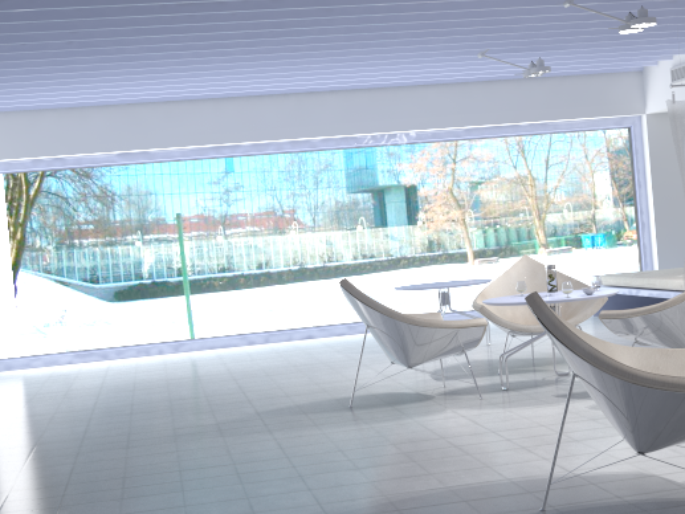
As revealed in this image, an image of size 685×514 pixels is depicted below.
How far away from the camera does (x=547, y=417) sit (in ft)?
19.3

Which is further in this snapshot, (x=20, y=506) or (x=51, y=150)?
(x=51, y=150)

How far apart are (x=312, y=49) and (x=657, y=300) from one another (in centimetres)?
462

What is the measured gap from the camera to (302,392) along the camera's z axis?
25.4 ft

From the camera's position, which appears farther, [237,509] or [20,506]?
[20,506]

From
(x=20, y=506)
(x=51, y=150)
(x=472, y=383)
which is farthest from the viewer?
(x=51, y=150)

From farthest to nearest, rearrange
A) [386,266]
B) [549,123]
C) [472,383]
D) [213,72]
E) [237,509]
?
[386,266] > [549,123] > [213,72] > [472,383] > [237,509]

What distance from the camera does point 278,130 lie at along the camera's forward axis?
1163cm

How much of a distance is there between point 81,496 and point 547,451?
2.01m

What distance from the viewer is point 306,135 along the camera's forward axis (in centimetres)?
1168

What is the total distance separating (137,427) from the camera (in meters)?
6.89

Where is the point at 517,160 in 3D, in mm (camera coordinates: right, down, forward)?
(2073, -1137, 13870)

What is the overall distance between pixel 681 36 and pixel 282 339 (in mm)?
4778

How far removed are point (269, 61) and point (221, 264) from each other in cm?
423

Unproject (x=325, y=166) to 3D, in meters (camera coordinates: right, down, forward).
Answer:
(-0.19, -1.04, 13.51)

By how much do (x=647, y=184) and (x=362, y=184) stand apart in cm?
323

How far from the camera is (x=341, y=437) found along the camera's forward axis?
231 inches

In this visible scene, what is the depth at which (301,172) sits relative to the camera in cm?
1346

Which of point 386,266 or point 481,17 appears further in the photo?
point 386,266

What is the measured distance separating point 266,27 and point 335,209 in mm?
5575

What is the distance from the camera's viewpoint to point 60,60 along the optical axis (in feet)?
29.1

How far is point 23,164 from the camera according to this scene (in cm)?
1138

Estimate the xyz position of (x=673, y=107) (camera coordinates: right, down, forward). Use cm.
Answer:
(265, -119, 934)
